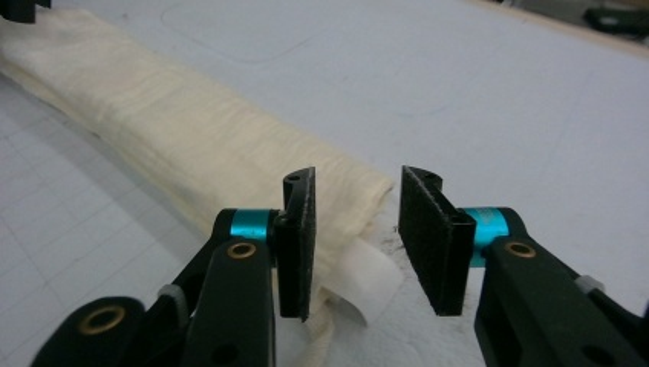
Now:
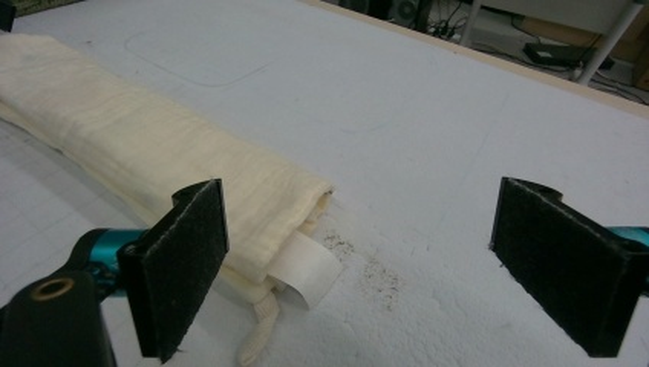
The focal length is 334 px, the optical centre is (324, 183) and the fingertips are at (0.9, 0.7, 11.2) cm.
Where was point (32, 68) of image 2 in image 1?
[69, 45]
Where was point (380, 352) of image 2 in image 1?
out of view
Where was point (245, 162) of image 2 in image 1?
[293, 153]
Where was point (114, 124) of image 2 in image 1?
[151, 107]
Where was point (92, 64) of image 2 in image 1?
[128, 40]
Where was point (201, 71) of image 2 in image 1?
[240, 45]
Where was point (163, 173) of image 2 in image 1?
[203, 165]
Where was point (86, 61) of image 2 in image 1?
[122, 37]
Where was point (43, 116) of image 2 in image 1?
[79, 98]
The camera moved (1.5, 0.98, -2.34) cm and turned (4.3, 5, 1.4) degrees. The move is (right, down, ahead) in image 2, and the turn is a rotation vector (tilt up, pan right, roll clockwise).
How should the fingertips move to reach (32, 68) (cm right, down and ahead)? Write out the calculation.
Same point in image 1: (69, 45)
Lens distortion: small
Corrected for the turn = (69, 45) rotated by (-4.3, -5, -1.4) degrees = (24, 71)
Disparity in x = 24 - 32 = -8 px, too small to triangulate
Depth: about 23.7 cm
Right of the camera: about -20.9 cm
Down from the camera: about -8.3 cm
Offset = (right, down, depth) - fingertips = (-20.9, -8.3, 23.7) - (0.9, 0.7, 11.2) = (-21.8, -9.0, 12.5) cm
If I closed now, would that point be between the fingertips? no
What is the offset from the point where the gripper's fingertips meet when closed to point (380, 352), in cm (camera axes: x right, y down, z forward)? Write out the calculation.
Same point in image 1: out of view, so can't triangulate
Depth: about 14.9 cm
Right of the camera = (x - centre x) * depth / focal length = (380 - 324) * 14.9 / 334 = 2.5 cm
Down from the camera = (y - centre y) * depth / focal length = (352 - 183) * 14.9 / 334 = 7.5 cm
Offset = (right, down, depth) - fingertips = (2.5, 7.5, 14.9) - (0.9, 0.7, 11.2) = (1.6, 6.8, 3.7) cm
If I closed now, would that point be between the fingertips? no
